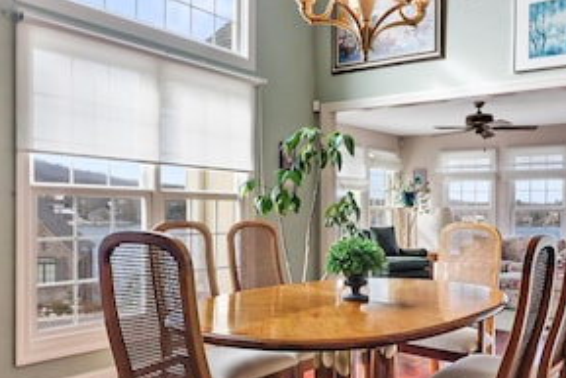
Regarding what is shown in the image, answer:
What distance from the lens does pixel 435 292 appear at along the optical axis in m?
2.51

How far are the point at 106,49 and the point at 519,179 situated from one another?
7361 mm

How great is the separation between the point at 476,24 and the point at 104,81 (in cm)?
269

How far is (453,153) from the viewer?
9.75m

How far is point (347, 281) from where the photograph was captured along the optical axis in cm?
240

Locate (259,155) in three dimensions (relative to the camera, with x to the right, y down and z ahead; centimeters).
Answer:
(-18, -26, 476)

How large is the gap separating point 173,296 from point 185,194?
2780 millimetres

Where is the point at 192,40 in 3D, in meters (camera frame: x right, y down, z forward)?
(-0.63, -1.05, 4.25)

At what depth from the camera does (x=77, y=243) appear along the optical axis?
11.7 ft

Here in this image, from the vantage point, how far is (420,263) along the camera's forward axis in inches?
260

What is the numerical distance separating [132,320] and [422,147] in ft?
29.5

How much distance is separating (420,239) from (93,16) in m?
7.56

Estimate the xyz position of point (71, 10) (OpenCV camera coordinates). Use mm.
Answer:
(-1222, -1031, 3506)

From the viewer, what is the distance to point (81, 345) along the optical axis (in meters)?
3.52

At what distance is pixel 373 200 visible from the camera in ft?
31.2

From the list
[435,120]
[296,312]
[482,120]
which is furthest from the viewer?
[435,120]

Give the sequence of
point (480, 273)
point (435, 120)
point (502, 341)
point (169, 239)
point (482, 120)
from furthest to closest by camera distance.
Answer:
1. point (435, 120)
2. point (482, 120)
3. point (502, 341)
4. point (480, 273)
5. point (169, 239)

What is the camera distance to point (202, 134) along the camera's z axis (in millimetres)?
4266

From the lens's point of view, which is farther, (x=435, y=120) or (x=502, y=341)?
(x=435, y=120)

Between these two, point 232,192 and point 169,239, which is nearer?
point 169,239

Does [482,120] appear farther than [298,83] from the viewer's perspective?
Yes

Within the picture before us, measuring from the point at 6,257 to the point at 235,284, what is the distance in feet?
4.11

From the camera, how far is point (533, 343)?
178cm
